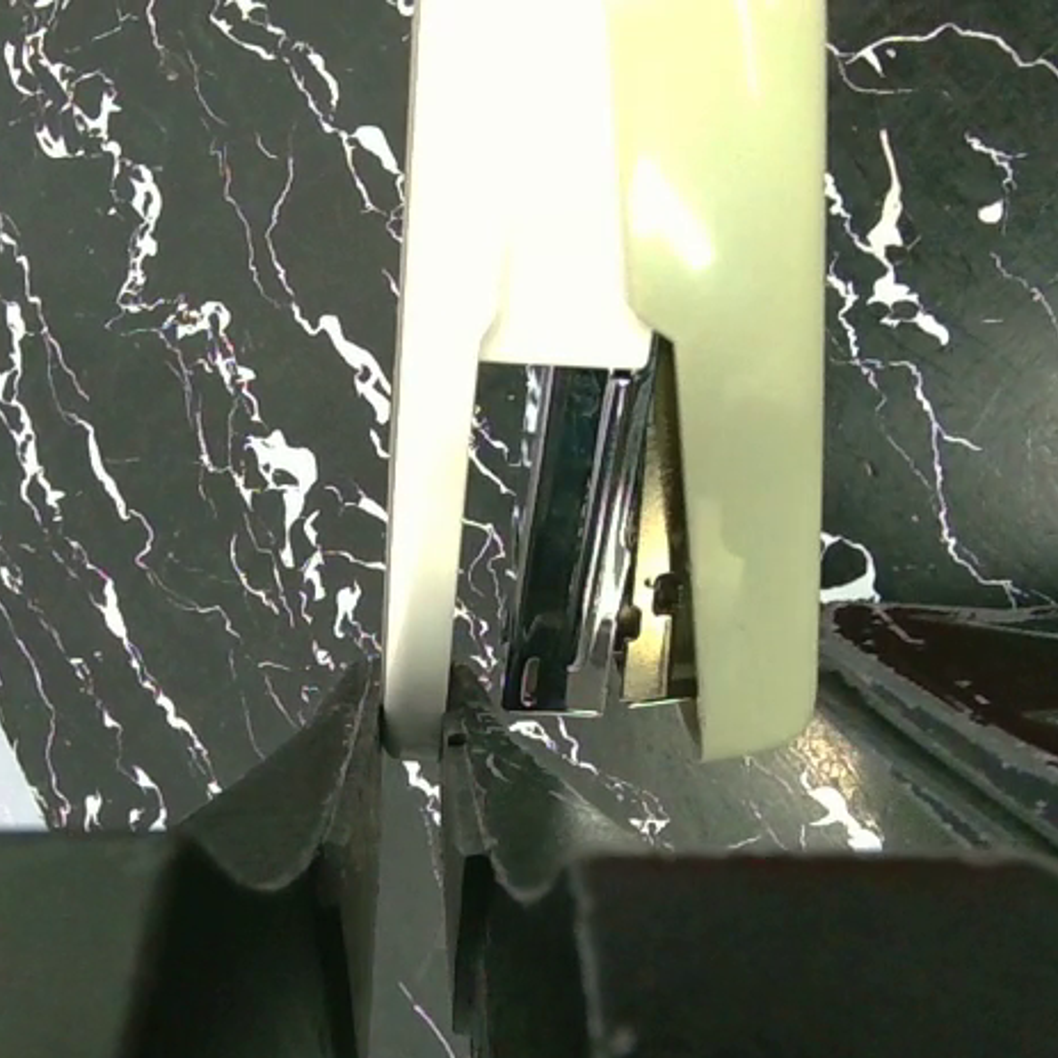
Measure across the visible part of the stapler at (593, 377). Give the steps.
Actual size ≈ 4.6 cm
Opposite edges: (396, 375), (821, 380)
Size in pixels = sqrt((821 - 396)^2 + (380 - 375)^2) = 425 px
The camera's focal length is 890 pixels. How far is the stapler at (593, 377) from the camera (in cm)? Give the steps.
Distance = focal length * actual size / size in pixels = 890 * 4.6 / 425 = 9.6 cm
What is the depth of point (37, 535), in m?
0.454
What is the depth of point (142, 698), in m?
0.421
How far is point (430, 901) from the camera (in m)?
0.346
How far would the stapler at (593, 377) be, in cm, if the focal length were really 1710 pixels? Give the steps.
Distance = focal length * actual size / size in pixels = 1710 * 4.6 / 425 = 18.5 cm
